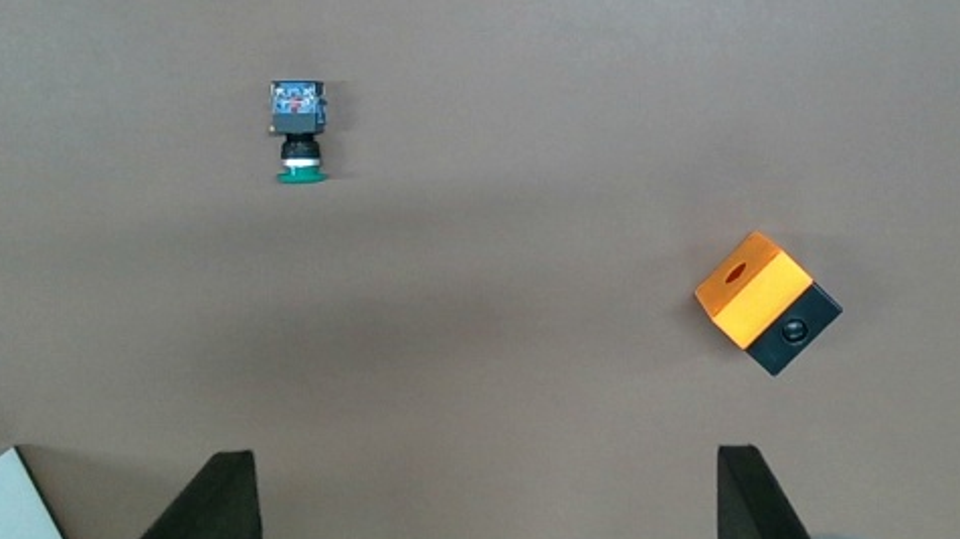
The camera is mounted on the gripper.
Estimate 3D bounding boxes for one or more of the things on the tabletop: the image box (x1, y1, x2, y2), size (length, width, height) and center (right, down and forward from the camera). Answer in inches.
1. orange and black block: [695, 232, 841, 375], [2.9, 2.8, 3.0], [8.3, 0.8, 23.1] in

